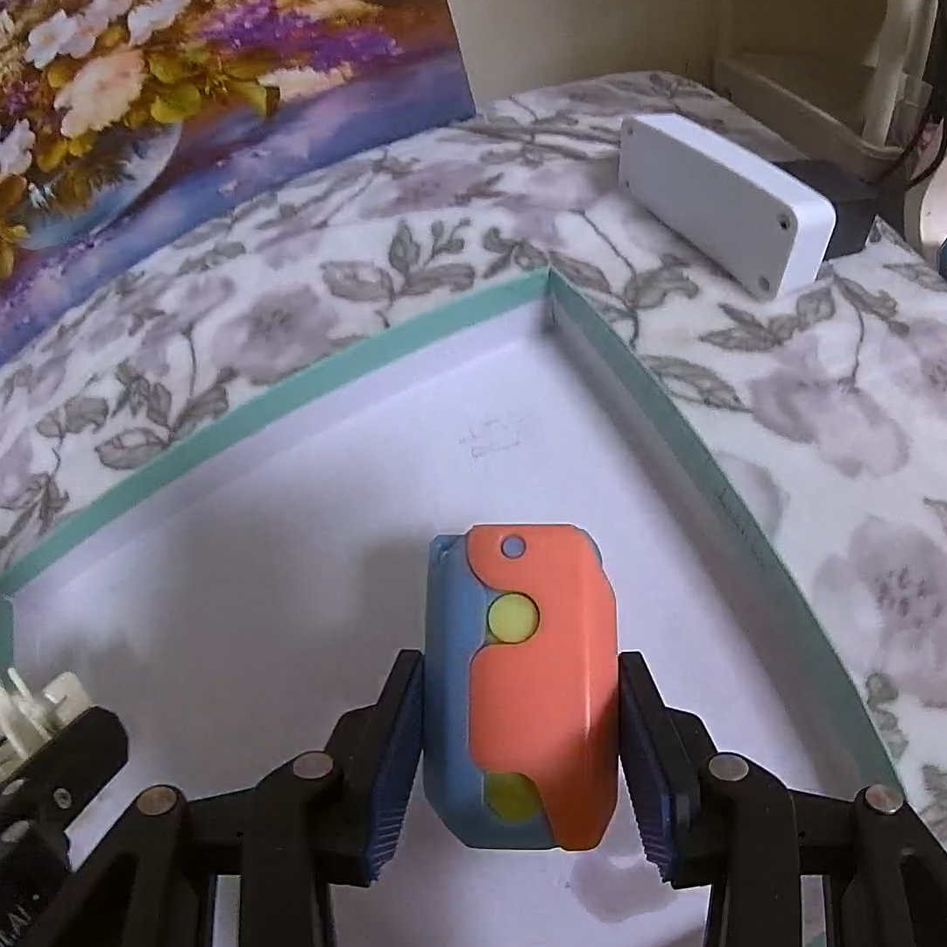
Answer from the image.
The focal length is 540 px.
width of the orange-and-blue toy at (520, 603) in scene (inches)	1.5
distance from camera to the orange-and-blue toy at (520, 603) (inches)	4.2
